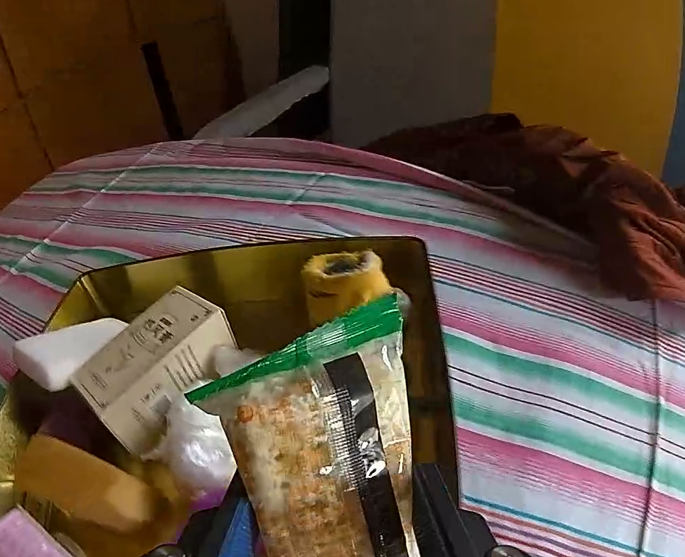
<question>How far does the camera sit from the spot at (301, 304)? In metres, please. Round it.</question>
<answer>0.32 m</answer>
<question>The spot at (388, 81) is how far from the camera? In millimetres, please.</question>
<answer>972 mm</answer>
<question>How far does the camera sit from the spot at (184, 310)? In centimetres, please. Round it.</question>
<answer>26 cm</answer>
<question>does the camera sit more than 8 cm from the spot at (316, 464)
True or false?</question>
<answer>True</answer>
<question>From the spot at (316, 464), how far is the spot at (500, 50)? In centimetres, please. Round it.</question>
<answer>95 cm</answer>
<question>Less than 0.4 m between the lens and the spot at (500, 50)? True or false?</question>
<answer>False</answer>
